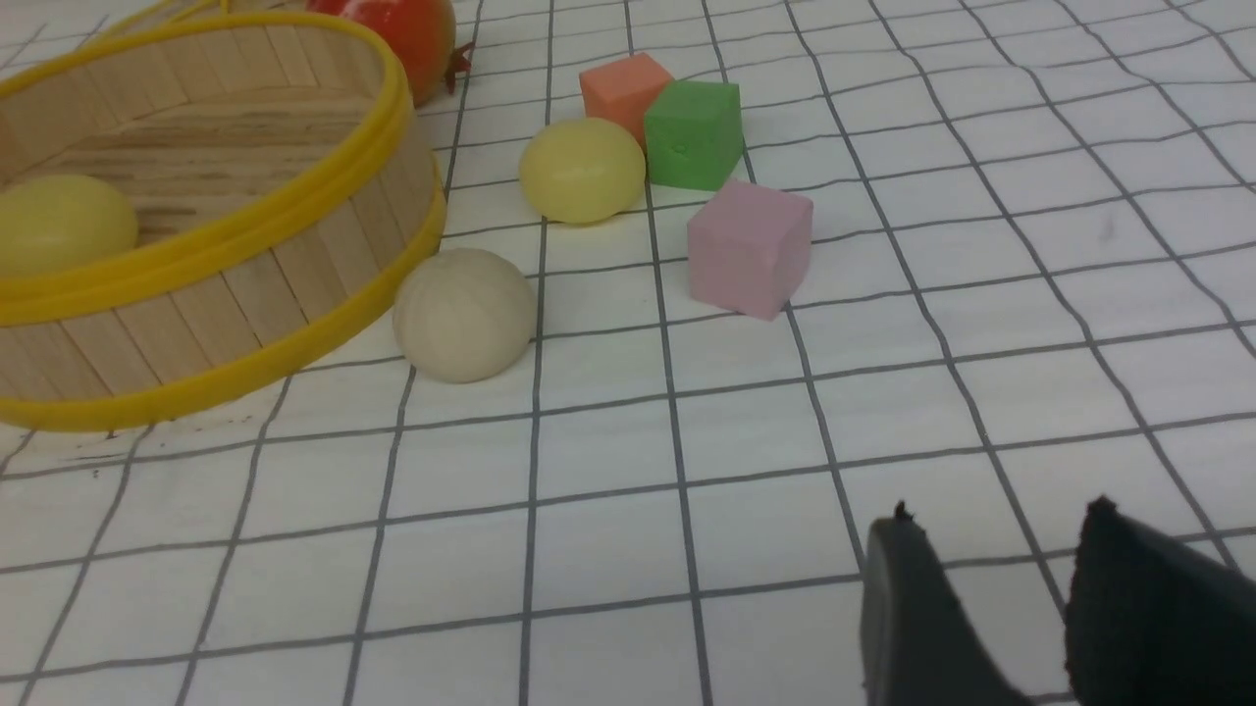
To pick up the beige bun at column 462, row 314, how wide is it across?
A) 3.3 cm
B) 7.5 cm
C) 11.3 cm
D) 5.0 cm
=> D
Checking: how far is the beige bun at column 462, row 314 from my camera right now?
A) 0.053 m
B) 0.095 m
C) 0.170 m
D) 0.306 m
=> D
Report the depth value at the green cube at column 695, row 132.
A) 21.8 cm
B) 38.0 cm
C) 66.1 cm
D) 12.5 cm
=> B
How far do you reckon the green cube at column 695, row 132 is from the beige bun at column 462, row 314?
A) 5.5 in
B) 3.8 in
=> A
